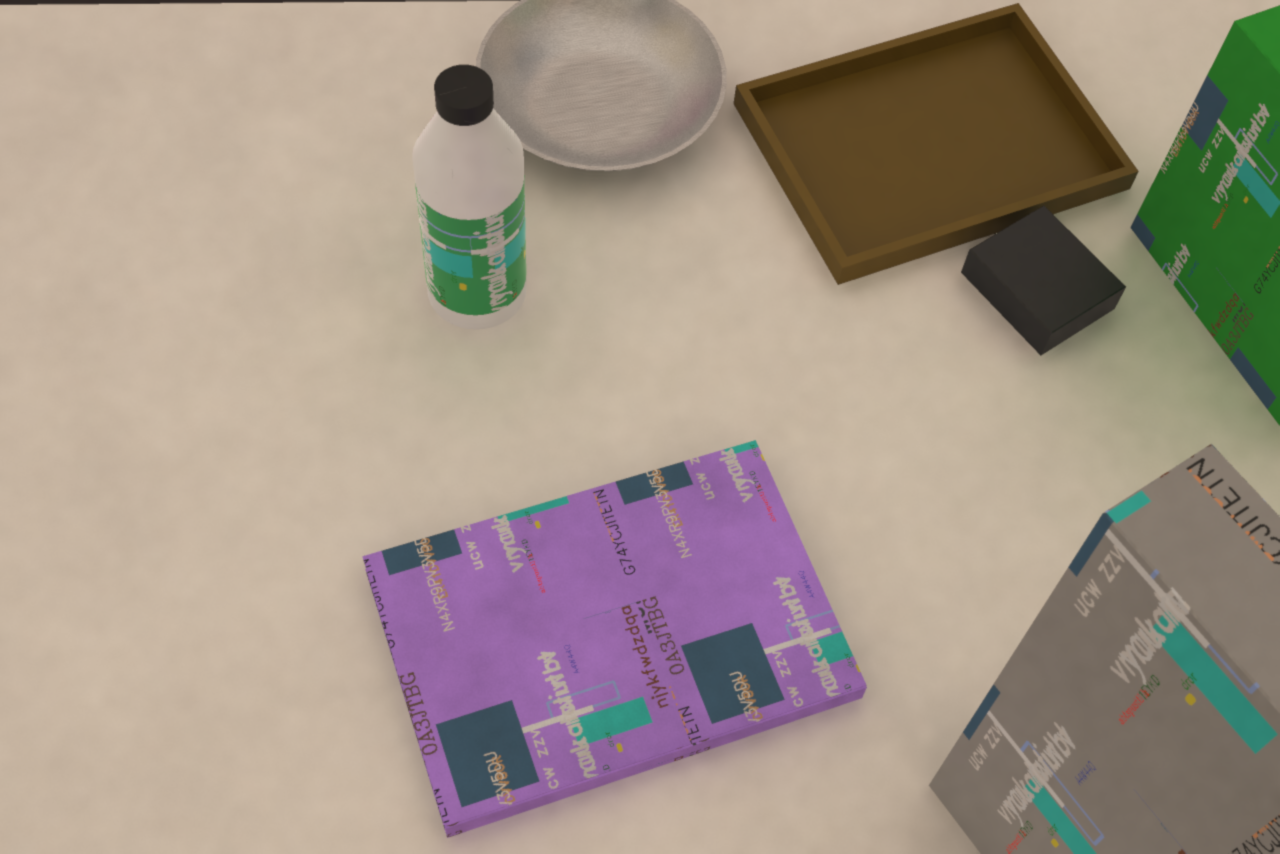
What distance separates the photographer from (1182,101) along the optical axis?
1087 millimetres

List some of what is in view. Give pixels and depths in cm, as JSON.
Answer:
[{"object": "book", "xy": [607, 634], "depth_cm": 85.7}, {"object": "tray", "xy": [931, 141], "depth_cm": 105.5}]

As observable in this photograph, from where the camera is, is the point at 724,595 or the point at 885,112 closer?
the point at 724,595

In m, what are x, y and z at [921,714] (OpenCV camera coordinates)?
(0.149, 0.152, 0.860)

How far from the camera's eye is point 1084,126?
1062 mm

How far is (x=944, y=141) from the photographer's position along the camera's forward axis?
1.06 meters

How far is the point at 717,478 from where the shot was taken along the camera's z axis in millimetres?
907

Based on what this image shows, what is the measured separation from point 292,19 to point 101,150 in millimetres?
158

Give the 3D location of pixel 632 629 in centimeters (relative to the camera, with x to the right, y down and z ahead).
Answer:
(-0.4, 10.7, 85.9)

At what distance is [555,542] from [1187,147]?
1.422 feet

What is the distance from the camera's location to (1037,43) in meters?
1.08

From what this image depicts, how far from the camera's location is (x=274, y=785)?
2.706 ft

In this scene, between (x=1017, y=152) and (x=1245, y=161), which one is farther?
(x=1017, y=152)

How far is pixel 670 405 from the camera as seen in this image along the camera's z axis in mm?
949

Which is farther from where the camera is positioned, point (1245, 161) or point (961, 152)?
point (961, 152)

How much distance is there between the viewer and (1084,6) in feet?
3.70

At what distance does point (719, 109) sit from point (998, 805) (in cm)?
47.0

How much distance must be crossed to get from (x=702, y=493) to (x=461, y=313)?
0.596ft
